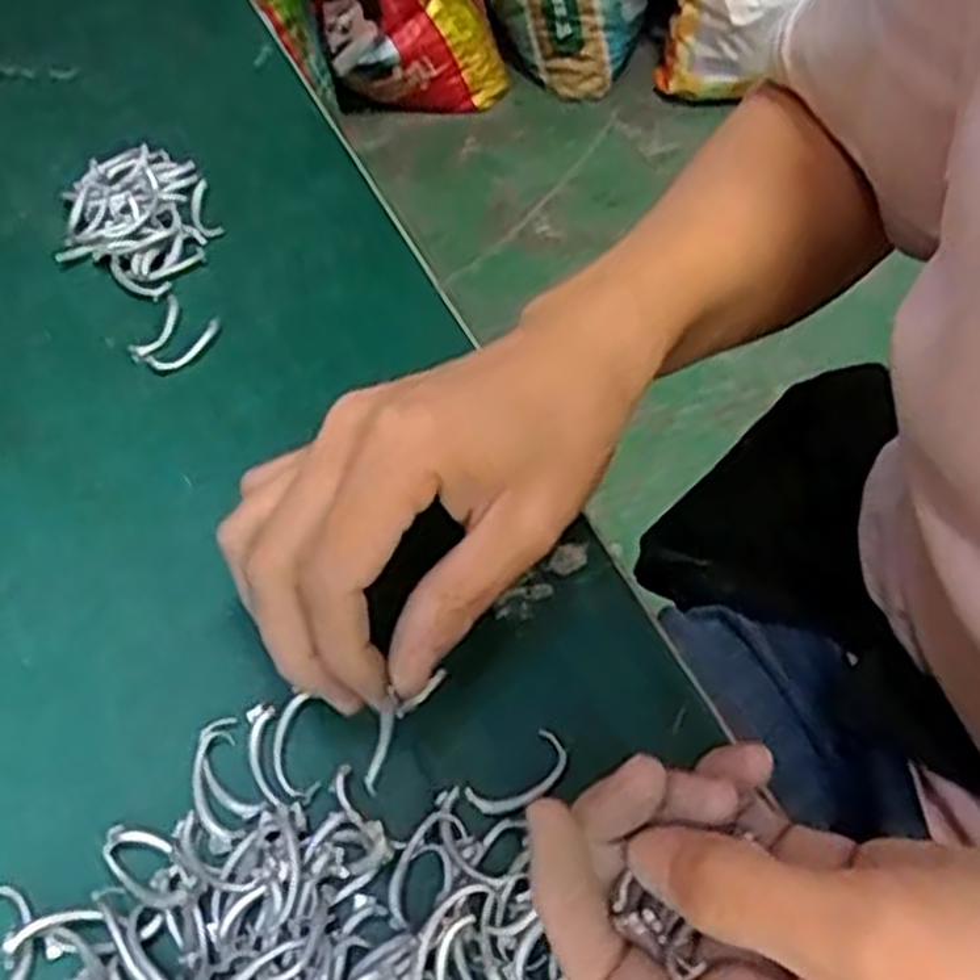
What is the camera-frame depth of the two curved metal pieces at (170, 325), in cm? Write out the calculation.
Opposite edges: (177, 298), (132, 359)
Real size across the view ≈ 2.7 cm
Apparent size = √((177 - 132)² + (359 - 298)²) = 76 px
Focal length ≈ 1040 px
Distance from the camera = focal length × real size / apparent size = 1040 × 2.7 / 76 = 36.9 cm
